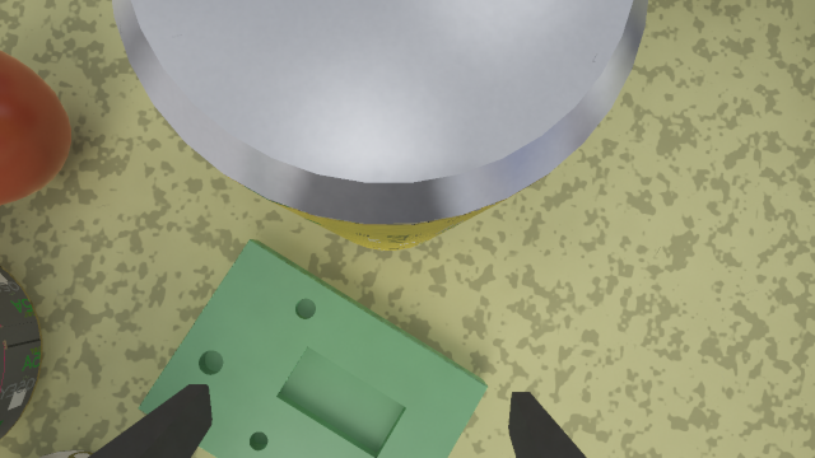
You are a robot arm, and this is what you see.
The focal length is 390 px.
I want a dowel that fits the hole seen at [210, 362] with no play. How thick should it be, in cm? 0.9
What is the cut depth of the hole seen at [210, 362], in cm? 0.5
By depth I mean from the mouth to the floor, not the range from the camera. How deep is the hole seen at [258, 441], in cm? 0.5
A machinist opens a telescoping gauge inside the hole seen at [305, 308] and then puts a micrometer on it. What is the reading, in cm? 0.8
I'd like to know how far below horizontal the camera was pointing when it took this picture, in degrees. 85
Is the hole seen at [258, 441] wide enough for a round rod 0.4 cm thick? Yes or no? Yes.
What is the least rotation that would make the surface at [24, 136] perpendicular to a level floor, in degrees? 14
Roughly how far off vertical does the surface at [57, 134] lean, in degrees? 12
